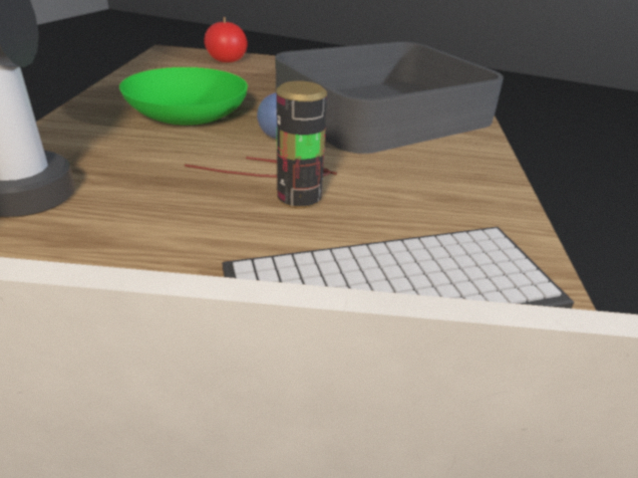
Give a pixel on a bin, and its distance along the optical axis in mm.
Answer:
(394, 78), 1000 mm

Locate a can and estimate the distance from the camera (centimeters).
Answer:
[300,142], 53.9 centimeters

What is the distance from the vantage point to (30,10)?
50.7 cm

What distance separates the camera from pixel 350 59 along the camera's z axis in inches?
36.41

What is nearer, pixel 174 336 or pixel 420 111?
pixel 174 336

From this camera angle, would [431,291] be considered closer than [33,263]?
No

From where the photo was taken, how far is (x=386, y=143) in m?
0.731

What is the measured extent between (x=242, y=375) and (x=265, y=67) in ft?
2.776

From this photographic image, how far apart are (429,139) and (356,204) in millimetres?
241

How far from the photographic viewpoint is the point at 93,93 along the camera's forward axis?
2.849 feet

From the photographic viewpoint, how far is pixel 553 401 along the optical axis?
31.5 cm

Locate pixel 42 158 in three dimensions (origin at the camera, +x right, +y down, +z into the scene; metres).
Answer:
(-0.294, -0.086, 0.562)

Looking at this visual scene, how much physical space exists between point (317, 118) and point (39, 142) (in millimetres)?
295

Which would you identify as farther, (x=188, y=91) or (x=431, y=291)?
(x=188, y=91)

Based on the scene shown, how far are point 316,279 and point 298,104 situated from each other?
184 millimetres

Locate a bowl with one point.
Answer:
(183, 93)

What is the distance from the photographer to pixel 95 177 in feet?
2.062

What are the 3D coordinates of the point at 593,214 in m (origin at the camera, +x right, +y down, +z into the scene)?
(1.098, -0.098, 1.956)

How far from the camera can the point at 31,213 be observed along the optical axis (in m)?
0.549

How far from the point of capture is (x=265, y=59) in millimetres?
1097
